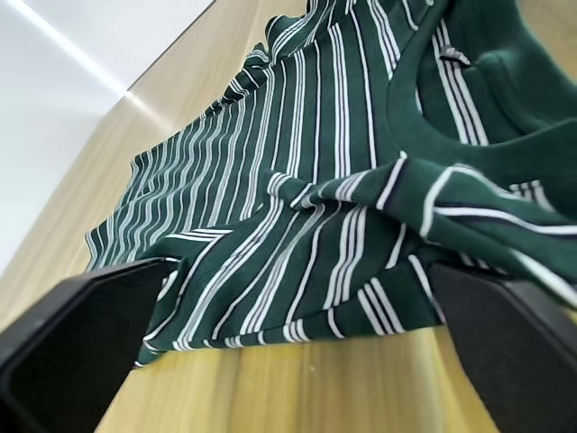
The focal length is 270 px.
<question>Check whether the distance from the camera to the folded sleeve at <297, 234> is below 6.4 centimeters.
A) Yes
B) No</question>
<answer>B</answer>
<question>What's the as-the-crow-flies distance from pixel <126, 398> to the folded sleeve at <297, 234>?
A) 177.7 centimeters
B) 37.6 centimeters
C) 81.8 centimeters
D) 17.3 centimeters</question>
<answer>D</answer>
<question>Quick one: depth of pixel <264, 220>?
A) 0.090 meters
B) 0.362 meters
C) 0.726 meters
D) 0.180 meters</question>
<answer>D</answer>
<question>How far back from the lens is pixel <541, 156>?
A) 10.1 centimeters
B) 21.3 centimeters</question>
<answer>A</answer>
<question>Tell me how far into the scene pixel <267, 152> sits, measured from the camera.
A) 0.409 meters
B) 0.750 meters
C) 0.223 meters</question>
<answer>C</answer>
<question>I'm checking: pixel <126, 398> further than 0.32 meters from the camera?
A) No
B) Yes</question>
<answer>A</answer>
